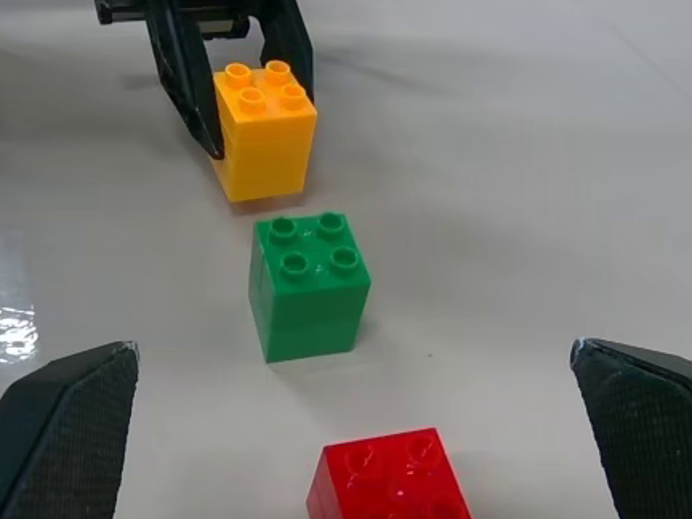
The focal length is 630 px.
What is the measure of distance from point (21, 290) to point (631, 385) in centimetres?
18.9

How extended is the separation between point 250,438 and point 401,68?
0.700 feet

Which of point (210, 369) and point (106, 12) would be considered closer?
point (210, 369)

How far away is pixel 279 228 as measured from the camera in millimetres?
195

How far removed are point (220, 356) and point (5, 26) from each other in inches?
8.65

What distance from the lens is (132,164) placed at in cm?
25.2

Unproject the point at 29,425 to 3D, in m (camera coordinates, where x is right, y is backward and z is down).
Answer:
(-0.034, -0.064, 0.018)

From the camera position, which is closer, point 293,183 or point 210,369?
point 210,369

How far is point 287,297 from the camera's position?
0.184 m

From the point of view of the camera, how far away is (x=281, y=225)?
19.5cm

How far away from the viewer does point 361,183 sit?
264 mm

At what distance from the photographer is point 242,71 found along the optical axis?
23.7 centimetres

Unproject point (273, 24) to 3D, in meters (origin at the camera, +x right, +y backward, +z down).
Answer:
(-0.031, -0.273, -0.100)

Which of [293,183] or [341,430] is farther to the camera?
[293,183]

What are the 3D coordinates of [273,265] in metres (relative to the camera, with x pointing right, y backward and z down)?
(-0.022, -0.188, 0.002)

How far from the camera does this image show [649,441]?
0.083 meters

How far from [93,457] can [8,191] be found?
192 millimetres

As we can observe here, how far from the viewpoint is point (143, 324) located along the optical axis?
20.5 cm

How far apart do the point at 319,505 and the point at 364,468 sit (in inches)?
0.81

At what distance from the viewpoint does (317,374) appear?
20.5 centimetres

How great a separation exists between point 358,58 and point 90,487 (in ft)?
0.937
